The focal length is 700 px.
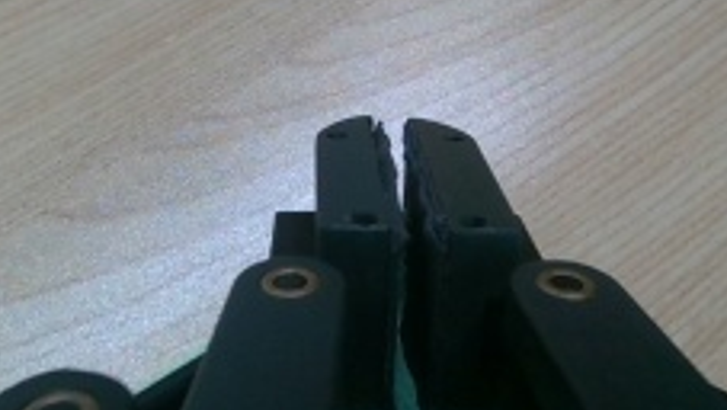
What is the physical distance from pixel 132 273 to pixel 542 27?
0.10 metres

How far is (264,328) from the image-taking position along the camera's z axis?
0.07 metres

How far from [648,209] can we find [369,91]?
0.199 ft

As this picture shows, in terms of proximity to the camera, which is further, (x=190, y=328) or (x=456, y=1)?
(x=456, y=1)

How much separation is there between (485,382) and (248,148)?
6.5 cm

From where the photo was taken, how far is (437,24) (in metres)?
0.15

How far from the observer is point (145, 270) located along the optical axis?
0.12 m

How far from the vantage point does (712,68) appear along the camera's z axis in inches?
6.13

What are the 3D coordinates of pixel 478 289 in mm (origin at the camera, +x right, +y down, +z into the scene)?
(13, 10, 82)

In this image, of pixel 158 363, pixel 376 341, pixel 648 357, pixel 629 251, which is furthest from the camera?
pixel 629 251

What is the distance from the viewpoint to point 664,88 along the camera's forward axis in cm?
15.2

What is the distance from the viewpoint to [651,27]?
0.16 meters

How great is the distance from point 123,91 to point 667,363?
0.10 metres

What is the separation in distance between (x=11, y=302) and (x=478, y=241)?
7.9cm

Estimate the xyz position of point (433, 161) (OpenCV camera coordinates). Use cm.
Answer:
(1.0, -0.6, 9.7)

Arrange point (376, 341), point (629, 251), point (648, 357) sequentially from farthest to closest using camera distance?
point (629, 251) → point (376, 341) → point (648, 357)

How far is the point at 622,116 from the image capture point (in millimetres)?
147

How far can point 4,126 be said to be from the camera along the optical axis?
0.404 ft

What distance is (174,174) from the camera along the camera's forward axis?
126 millimetres

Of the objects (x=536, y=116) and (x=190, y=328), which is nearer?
(x=190, y=328)

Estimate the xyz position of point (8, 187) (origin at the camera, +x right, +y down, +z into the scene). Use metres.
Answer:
(-0.062, -0.003, 0.120)

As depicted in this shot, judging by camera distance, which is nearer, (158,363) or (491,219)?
(491,219)
